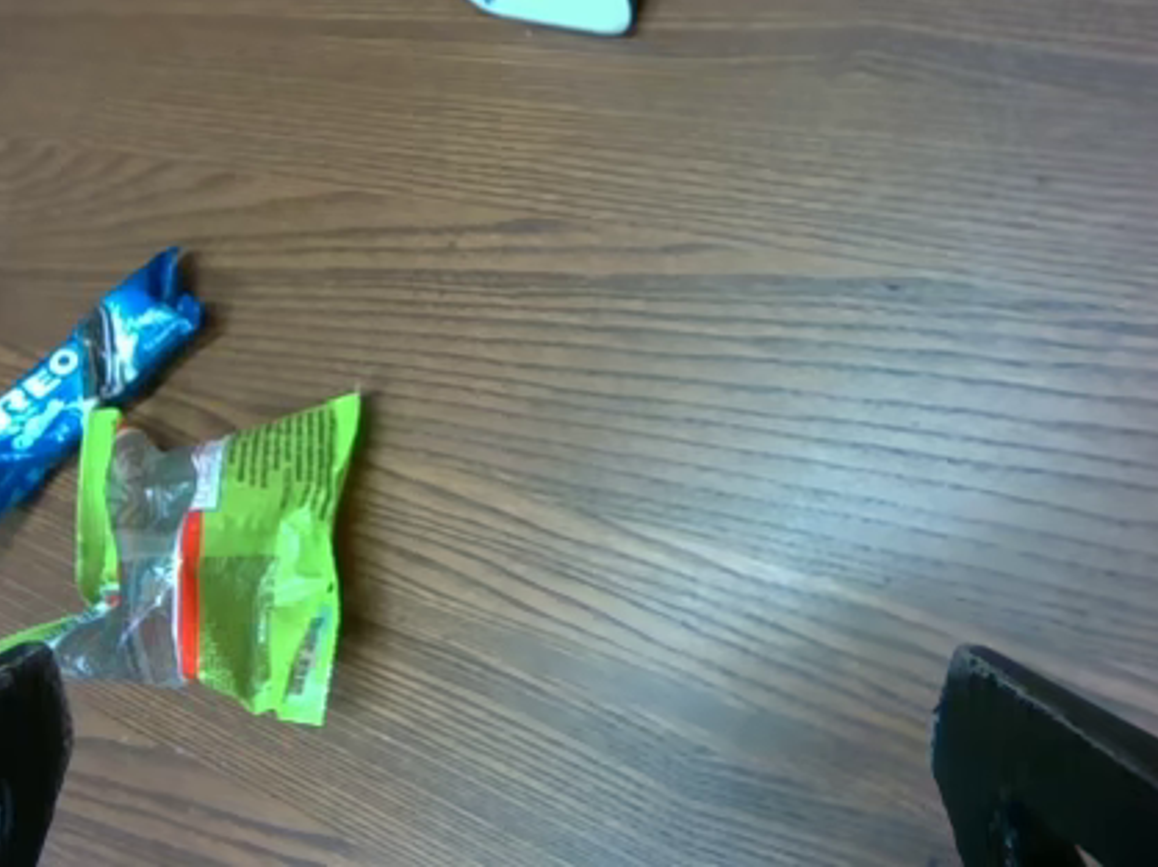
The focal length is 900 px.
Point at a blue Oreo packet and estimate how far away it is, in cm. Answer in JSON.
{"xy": [9, 450], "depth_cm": 45.5}
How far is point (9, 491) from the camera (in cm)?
46.4
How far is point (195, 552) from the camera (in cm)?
37.7
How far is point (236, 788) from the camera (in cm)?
40.9
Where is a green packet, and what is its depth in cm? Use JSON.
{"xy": [206, 574], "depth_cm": 37.7}
